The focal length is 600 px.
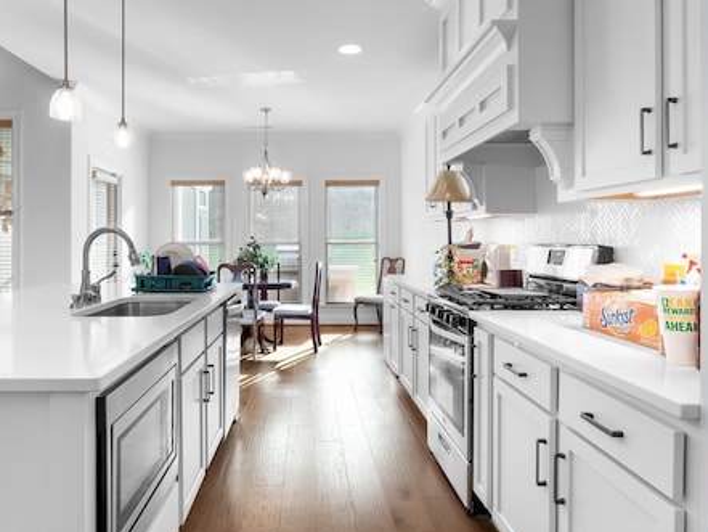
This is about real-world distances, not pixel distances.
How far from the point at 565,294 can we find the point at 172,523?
2.11 metres

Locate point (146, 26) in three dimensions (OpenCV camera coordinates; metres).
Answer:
(-1.51, -1.75, 4.27)

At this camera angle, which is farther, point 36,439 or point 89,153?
point 89,153

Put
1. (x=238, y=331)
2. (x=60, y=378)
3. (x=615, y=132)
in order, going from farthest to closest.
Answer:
(x=238, y=331) → (x=615, y=132) → (x=60, y=378)

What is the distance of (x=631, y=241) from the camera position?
2566 mm

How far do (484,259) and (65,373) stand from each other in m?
3.43

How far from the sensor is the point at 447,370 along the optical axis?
2.91 metres

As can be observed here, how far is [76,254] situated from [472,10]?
175 inches

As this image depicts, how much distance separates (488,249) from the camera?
4.27 metres

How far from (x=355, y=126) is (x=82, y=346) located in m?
6.93

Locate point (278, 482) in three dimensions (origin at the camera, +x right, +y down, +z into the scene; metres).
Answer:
(-0.37, 1.06, 2.87)

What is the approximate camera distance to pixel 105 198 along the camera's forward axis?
6.80 m

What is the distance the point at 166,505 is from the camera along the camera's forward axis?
1.94 metres

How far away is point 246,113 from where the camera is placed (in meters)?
7.14

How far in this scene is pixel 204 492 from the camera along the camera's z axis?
273 cm

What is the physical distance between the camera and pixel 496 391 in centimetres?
229

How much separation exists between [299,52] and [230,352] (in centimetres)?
274

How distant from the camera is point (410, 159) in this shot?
7.84 m

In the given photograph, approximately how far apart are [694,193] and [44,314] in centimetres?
233

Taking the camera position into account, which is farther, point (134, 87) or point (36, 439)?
point (134, 87)

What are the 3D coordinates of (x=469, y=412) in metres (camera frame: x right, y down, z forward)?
(0.48, 0.61, 2.55)

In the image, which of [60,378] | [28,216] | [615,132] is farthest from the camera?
[28,216]
